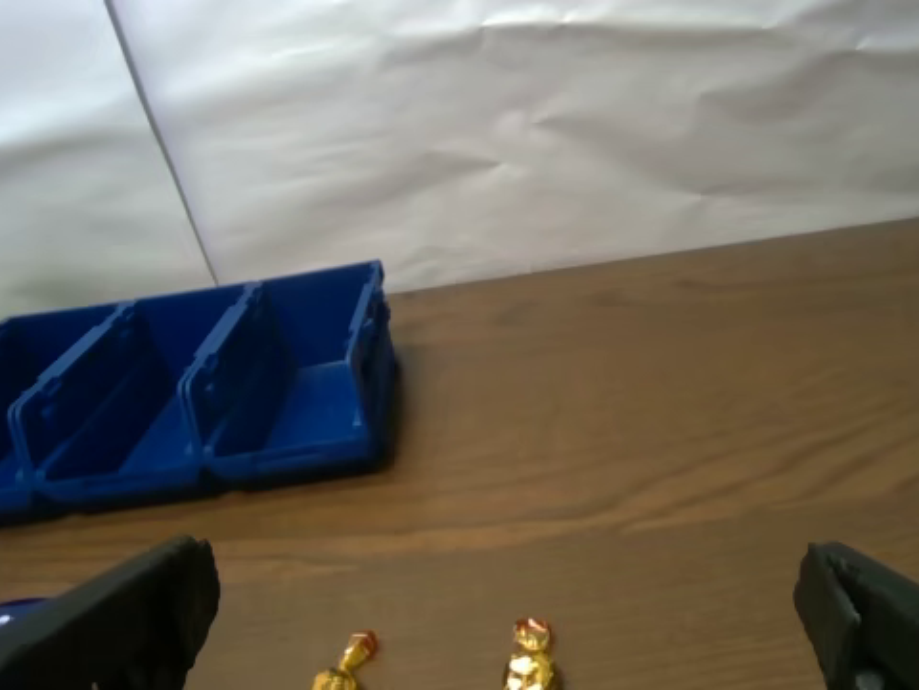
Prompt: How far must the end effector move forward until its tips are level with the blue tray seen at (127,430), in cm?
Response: 28.0 cm

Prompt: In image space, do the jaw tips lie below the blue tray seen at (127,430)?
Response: yes

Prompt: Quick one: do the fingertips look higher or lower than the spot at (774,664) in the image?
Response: higher

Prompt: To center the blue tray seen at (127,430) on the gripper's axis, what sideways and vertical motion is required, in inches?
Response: left 10.9 in / down 7.2 in

